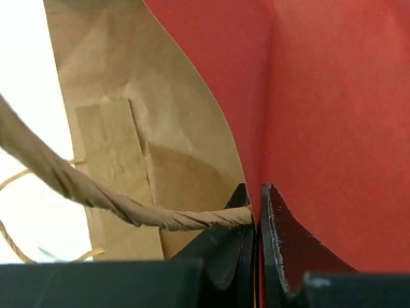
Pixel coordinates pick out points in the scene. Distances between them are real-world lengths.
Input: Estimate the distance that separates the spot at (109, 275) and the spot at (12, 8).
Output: Roughly 42.6 cm.
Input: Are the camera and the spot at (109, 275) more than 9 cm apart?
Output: no
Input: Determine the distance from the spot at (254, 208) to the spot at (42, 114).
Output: Close to 30.4 cm.
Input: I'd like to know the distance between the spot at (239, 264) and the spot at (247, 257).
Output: Somewhere around 0.6 cm.
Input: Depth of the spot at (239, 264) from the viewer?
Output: Somewhere near 8.2 cm.
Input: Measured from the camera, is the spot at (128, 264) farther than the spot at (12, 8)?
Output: no
